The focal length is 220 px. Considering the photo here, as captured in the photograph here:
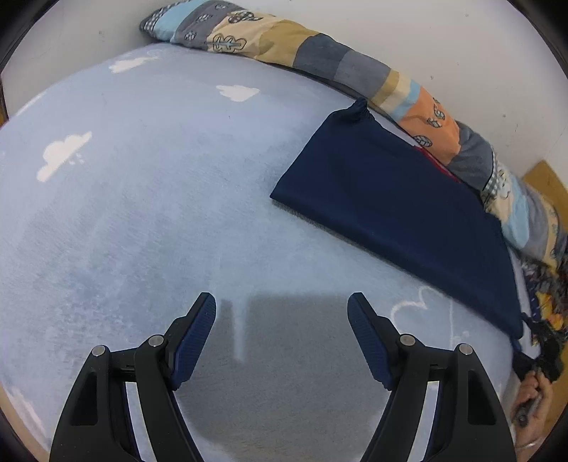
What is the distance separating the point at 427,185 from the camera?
28.1 centimetres

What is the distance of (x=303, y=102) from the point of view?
1.136ft

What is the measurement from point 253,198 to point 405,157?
0.277 metres

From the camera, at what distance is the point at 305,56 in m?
0.398

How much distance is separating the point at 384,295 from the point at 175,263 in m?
0.176

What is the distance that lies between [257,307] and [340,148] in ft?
0.669

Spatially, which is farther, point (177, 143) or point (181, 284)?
point (177, 143)

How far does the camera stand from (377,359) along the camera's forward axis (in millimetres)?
70

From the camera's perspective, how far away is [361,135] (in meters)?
0.285

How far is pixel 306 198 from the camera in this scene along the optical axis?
0.602 feet

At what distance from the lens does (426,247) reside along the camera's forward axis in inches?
8.36

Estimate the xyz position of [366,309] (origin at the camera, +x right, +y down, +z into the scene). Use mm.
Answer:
(39, 33, 92)

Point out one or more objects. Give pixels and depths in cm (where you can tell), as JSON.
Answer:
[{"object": "light blue bed sheet", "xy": [142, 214], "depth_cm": 15.0}, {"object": "long patchwork quilt roll", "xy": [320, 49]}, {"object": "navy blue garment", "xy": [394, 210], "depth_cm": 22.2}]

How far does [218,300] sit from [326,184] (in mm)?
138

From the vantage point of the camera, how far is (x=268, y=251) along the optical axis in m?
0.169

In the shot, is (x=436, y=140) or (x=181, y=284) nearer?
(x=181, y=284)

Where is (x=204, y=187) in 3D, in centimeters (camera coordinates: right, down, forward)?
(-6.9, -4.4, 18.2)
